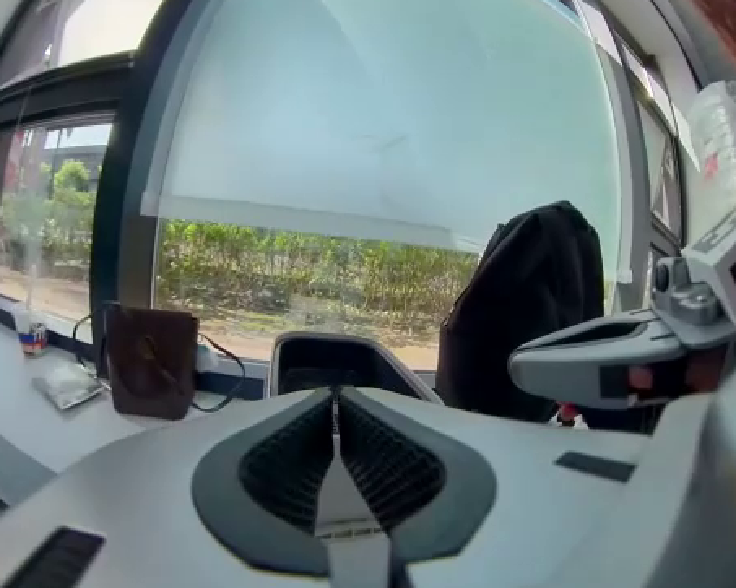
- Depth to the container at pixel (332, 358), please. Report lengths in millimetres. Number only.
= 401
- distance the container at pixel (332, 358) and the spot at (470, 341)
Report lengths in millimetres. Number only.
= 249
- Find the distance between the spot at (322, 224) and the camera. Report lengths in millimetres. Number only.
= 494
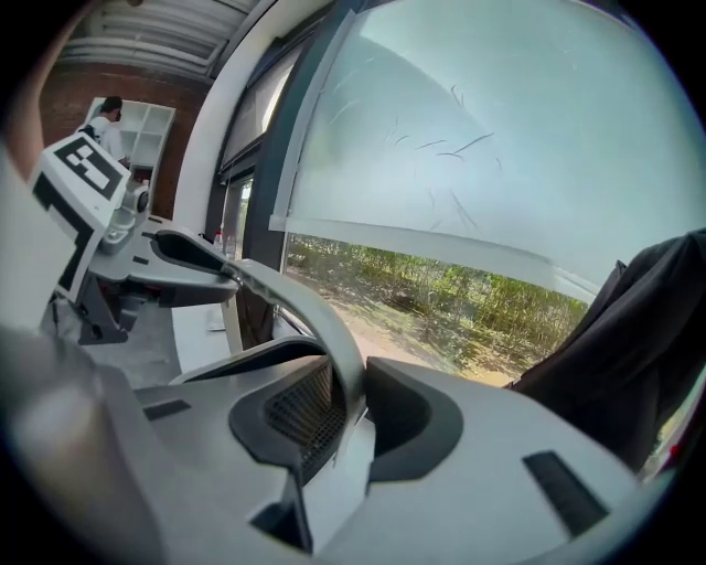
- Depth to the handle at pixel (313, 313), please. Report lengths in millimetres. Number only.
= 99
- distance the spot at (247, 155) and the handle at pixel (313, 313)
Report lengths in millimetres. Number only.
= 879
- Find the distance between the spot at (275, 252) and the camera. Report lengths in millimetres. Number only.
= 532
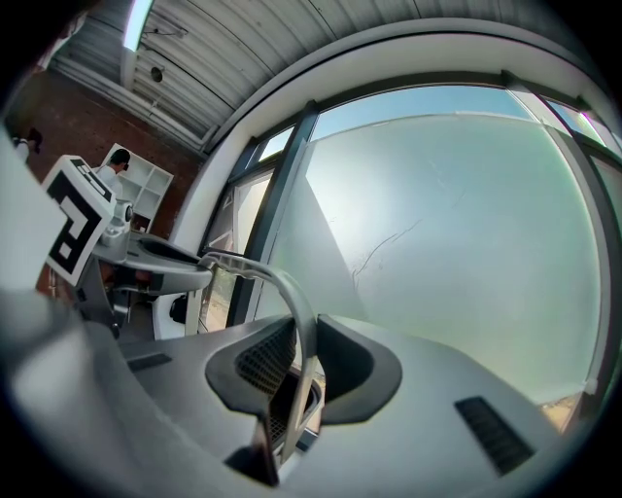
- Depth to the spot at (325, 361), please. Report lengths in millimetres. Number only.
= 88
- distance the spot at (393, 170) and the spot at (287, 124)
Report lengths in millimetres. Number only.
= 1307
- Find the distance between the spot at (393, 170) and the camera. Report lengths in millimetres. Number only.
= 537
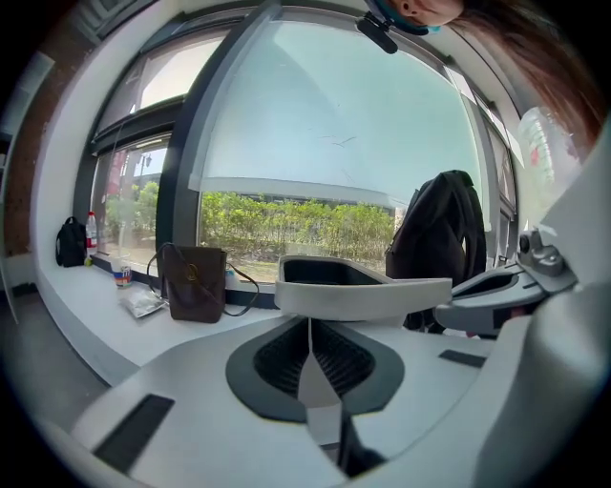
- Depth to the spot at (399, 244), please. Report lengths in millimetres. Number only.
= 355
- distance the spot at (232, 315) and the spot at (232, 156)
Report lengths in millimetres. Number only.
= 500
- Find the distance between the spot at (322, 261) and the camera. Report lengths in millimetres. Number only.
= 340
